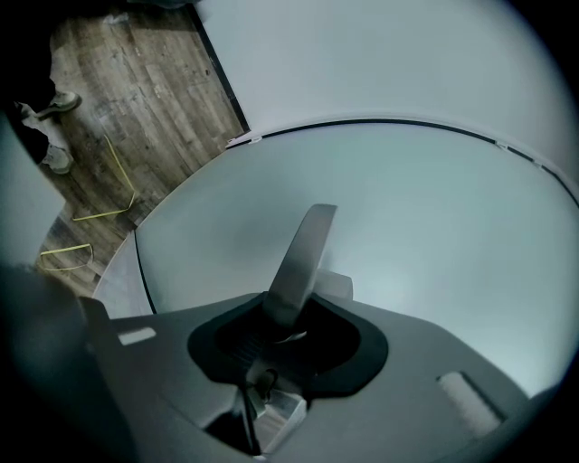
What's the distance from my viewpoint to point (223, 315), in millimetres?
62 mm or so.

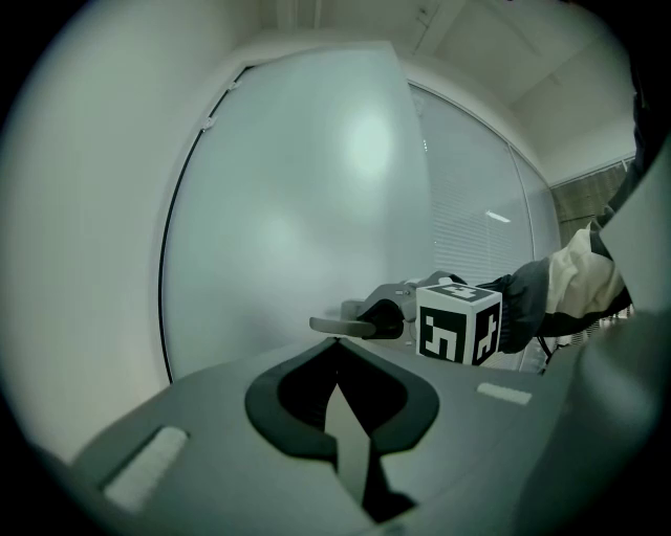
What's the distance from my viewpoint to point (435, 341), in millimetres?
127 mm or so.

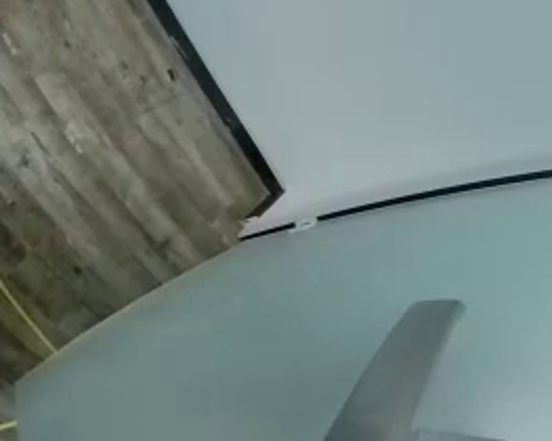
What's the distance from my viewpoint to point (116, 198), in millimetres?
949 mm or so.

